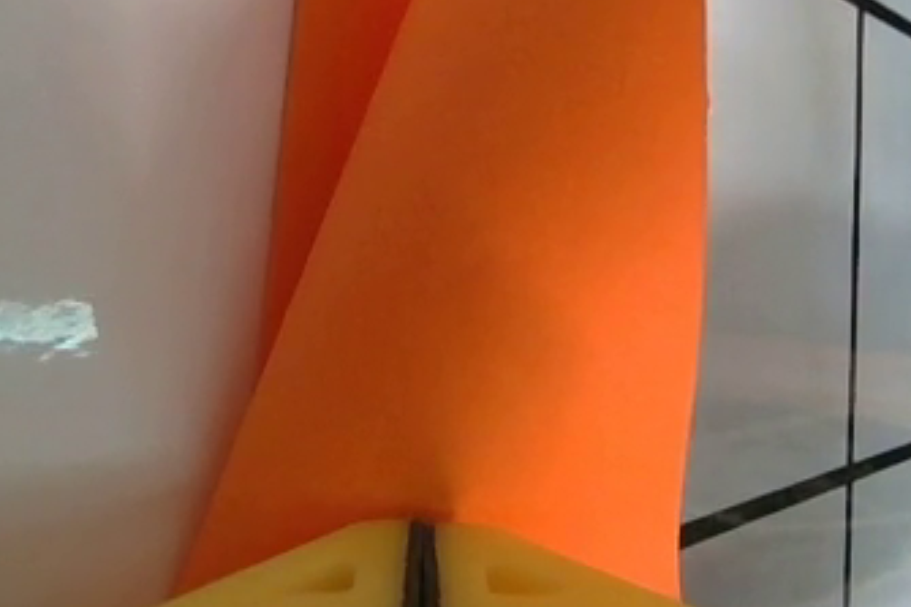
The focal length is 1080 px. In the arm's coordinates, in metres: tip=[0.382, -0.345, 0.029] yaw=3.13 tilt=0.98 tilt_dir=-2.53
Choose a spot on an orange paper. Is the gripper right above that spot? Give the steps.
Orange paper: at (482, 311)
Going straight down, the gripper lands at: (277, 533)
Gap right in the picture ≈ 0.005 m
Gap up in the picture ≈ 0.023 m
Picture right, in the arm's axes = (cos(yaw), sin(yaw)) = (cos(3.13), sin(3.13)) = (-1.000, 0.012)
Picture up, in the arm's axes = (-sin(yaw), cos(yaw)) = (-0.012, -1.000)
Move = gap right × picture right + gap up × picture up = 0.005 × (-1.000, 0.012) + 0.023 × (-0.012, -1.000) = (-0.005, -0.023) m
New position = tip + move = (0.382, -0.345) + (-0.005, -0.023) = (0.377, -0.368) m
Distance to move = √((-0.005)² + (-0.023)²) = 0.024 m
Lined up (within 0.02 m)? 0.024 ≥ 0.02, so no
